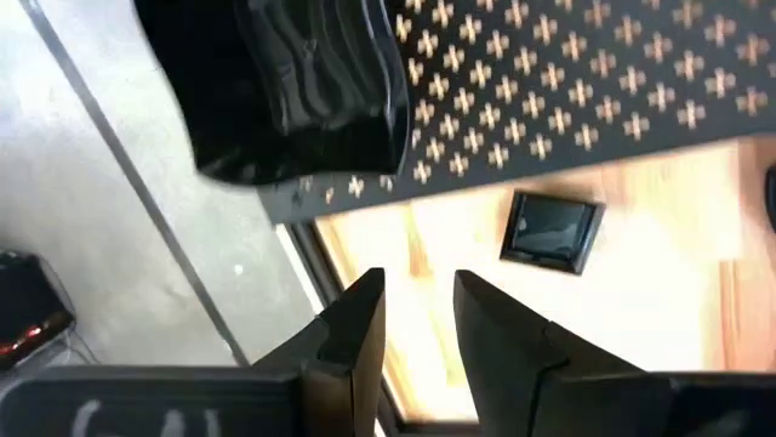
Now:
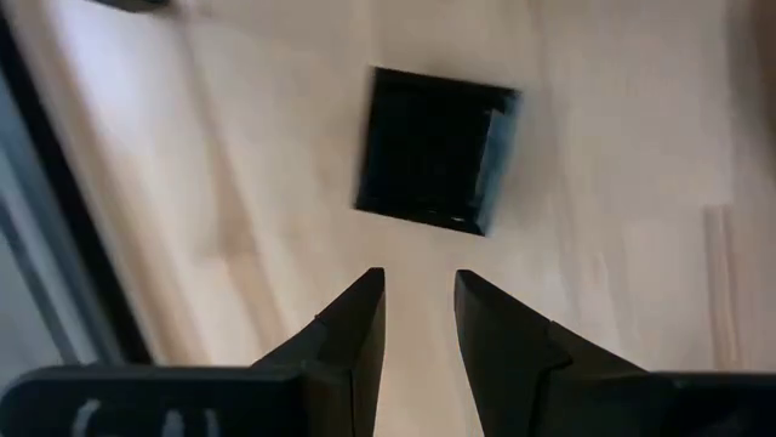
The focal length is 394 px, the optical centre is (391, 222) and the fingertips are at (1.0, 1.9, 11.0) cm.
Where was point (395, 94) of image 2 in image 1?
[531, 202]
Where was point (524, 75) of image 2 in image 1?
[608, 196]
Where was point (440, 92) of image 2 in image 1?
[557, 205]
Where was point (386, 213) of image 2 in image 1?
[518, 261]
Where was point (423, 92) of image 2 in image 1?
[547, 202]
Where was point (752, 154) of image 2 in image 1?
[753, 230]
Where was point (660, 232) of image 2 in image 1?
[688, 273]
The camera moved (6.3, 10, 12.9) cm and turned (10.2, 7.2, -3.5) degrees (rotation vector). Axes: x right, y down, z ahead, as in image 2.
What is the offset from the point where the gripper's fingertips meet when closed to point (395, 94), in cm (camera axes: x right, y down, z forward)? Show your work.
Same point in image 1: (531, 202)
Lens distortion: small
With the camera's turn undone = (531, 202) rotated by (-10.2, -7.2, 3.5) degrees = (477, 279)
Shift in y = 279 - 94 = 185 px
Pixels from centre = 279 - 222 = 57 px
Depth = (focal length · move down - pixels from centre · move ahead) / shift = (394 · 10 - 57 · 12.9) / 185 = (3940 - 735.3) / 185 = 3204.7 / 185 = 17.3 cm
Right of the camera = (x - centre x) · depth / focal length = (395 - 391) · 17.3 / 394 = 0.2 cm
Down from the camera = (y - centre y) · depth / focal length = (94 - 222) · 17.3 / 394 = -5.6 cm
From the fingertips = (right, down, depth) - fingertips = (0.2, -5.6, 17.3) - (1.0, 1.9, 11.0) = (-0.8, -7.5, 6.3) cm
Between the fingers? no
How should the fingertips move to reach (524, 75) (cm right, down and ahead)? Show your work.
Same point in image 1: (608, 196)
Lens distortion: small
With the camera's turn undone = (608, 196) rotated by (-10.2, -7.2, 3.5) degrees = (548, 277)
Shift in y = 277 - 75 = 202 px
Pixels from centre = 277 - 222 = 55 px
Depth = (focal length · move down - pixels from centre · move ahead) / shift = (394 · 10 - 55 · 12.9) / 202 = (3940 - 709.5) / 202 = 3230.5 / 202 = 16.0 cm
Right of the camera = (x - centre x) · depth / focal length = (524 - 391) · 16.0 / 394 = 5.4 cm
Down from the camera = (y - centre y) · depth / focal length = (75 - 222) · 16.0 / 394 = -6.0 cm
From the fingertips = (right, down, depth) - fingertips = (5.4, -6.0, 16.0) - (1.0, 1.9, 11.0) = (4.4, -7.9, 5.0) cm
Between the fingers? no
